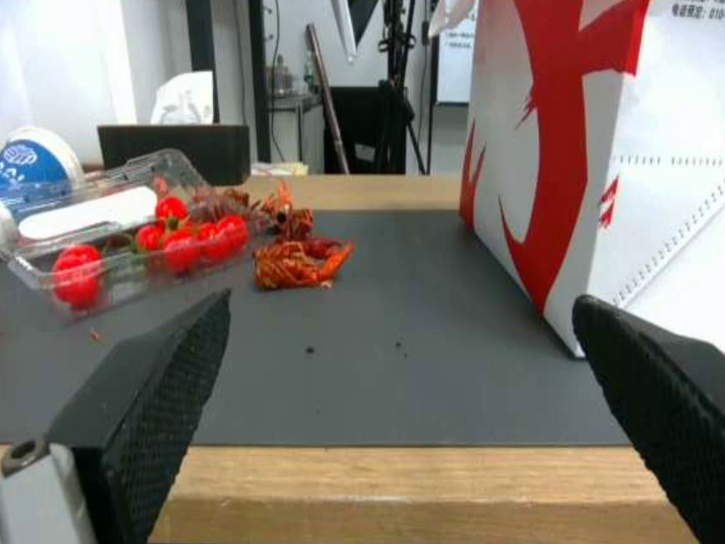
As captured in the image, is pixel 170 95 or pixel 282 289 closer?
pixel 282 289

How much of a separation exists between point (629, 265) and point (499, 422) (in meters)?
0.112

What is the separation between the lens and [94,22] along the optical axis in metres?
0.691

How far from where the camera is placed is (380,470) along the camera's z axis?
0.195 m

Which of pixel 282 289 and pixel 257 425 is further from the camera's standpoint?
pixel 282 289

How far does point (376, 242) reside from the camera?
458 millimetres

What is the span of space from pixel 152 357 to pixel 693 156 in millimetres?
281

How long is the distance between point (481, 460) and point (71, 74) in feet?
2.739

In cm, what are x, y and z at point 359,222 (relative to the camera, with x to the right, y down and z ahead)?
(-0.3, -4.7, 52.0)

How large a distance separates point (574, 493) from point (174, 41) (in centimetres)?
98.1

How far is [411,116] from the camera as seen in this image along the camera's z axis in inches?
85.19

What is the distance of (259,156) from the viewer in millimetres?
1428

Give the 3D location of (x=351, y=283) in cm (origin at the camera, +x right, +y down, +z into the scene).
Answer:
(-1.0, 0.8, 36.8)

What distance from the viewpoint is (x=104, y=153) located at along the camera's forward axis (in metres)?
0.687

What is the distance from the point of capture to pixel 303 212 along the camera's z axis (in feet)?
1.498

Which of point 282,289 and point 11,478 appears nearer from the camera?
point 11,478

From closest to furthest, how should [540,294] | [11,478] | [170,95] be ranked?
[11,478]
[540,294]
[170,95]

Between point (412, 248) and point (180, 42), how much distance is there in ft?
2.463

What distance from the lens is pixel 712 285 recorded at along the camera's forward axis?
0.810ft

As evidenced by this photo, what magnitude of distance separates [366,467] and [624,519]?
4.67 inches

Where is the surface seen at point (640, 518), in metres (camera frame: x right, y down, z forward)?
(0.126, 0.084, 0.181)

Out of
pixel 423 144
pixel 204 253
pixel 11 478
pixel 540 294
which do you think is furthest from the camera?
pixel 423 144

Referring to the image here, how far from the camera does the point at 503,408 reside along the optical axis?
0.232 metres
